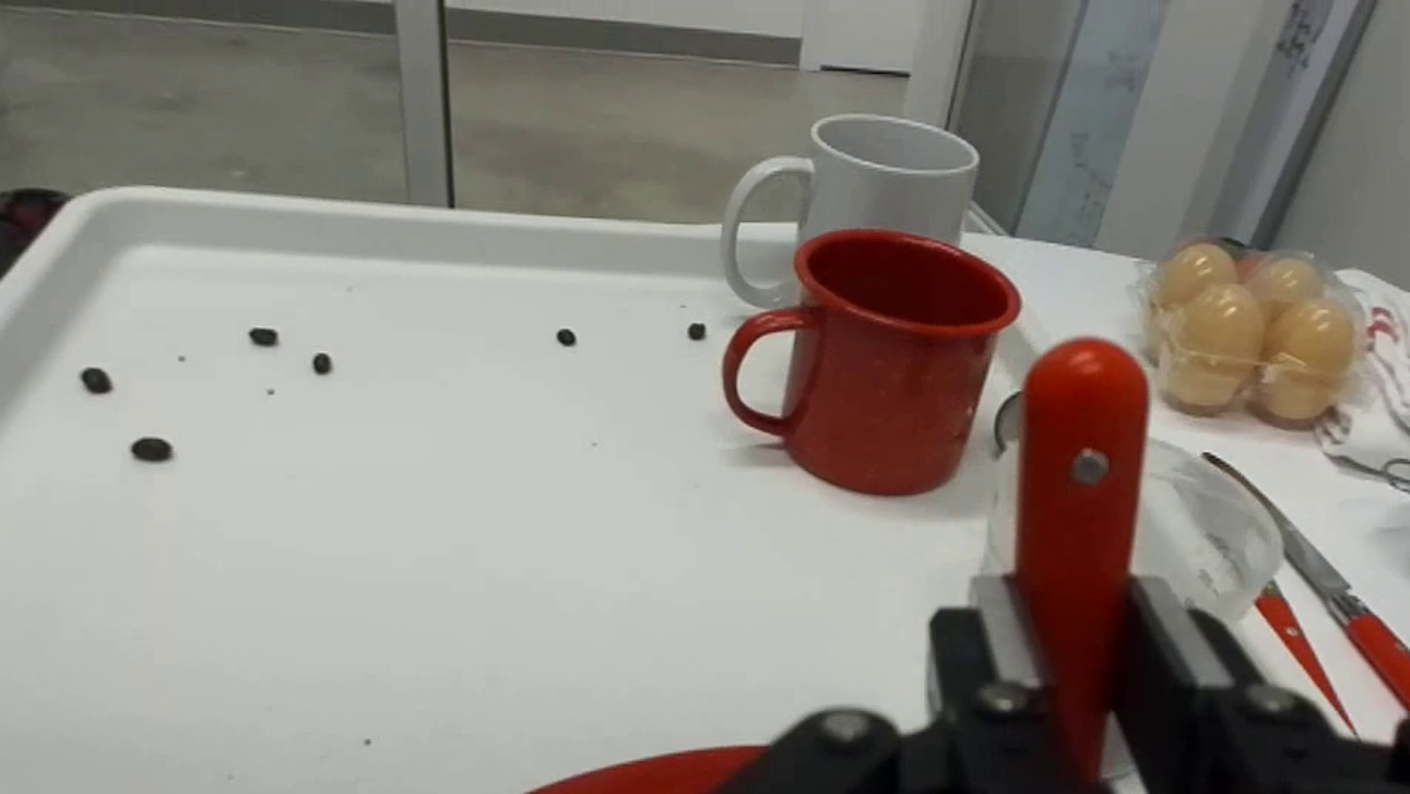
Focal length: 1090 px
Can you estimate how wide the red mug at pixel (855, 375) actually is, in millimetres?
89mm.
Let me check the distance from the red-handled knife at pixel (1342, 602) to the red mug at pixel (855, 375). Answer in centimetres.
20.8cm.
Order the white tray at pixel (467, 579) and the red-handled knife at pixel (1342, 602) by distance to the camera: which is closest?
The white tray.
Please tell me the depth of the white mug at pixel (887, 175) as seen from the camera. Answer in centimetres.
47.6cm.
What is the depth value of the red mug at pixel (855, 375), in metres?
0.405m.
